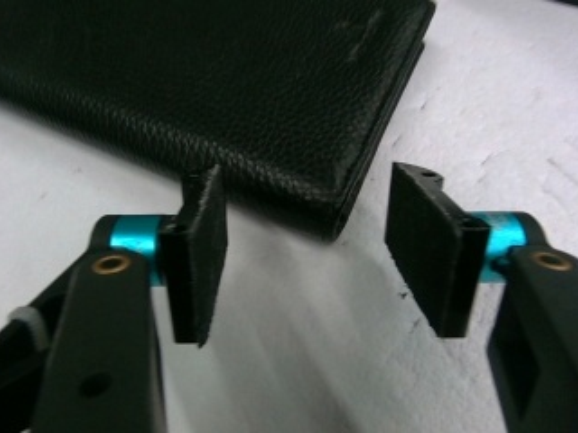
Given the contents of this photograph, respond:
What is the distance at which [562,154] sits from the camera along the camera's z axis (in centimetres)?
12.5

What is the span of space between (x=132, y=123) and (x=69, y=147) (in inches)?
1.47

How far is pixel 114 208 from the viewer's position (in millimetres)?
125

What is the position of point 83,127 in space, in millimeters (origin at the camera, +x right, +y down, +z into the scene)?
(-66, -29, 123)

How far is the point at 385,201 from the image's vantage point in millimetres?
121

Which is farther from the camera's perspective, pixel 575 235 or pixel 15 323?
pixel 575 235

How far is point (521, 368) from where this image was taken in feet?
0.217

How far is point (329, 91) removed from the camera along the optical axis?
0.387ft

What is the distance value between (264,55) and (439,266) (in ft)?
0.286

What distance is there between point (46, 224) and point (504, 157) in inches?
5.83

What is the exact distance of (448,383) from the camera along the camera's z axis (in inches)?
3.81

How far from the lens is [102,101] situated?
0.397 ft

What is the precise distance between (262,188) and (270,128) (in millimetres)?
19

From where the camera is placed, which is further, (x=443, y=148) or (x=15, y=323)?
(x=443, y=148)

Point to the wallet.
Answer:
(190, 82)

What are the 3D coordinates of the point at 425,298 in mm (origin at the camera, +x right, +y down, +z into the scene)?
(28, 17, 83)

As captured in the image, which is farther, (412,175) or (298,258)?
(298,258)

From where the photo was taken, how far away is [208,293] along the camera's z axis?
0.267 feet
